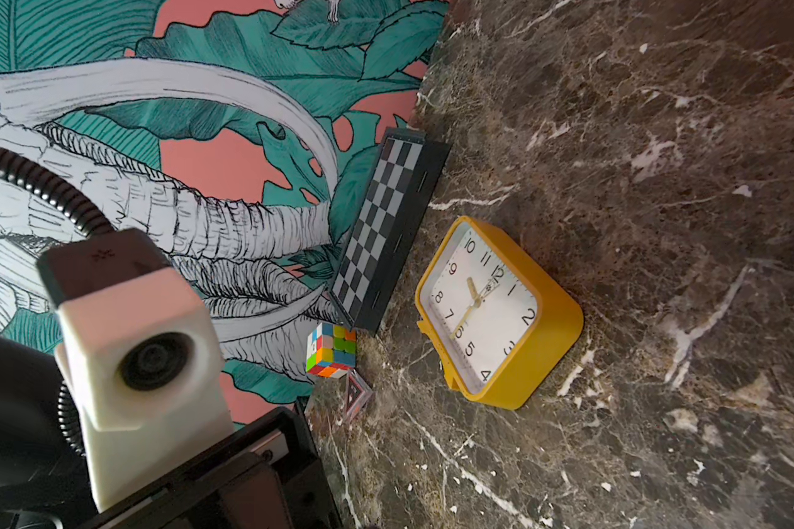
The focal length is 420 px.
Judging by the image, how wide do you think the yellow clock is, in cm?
10.8

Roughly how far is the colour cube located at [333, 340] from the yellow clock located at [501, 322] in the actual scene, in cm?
30.3

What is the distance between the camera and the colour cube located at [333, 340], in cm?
59.9

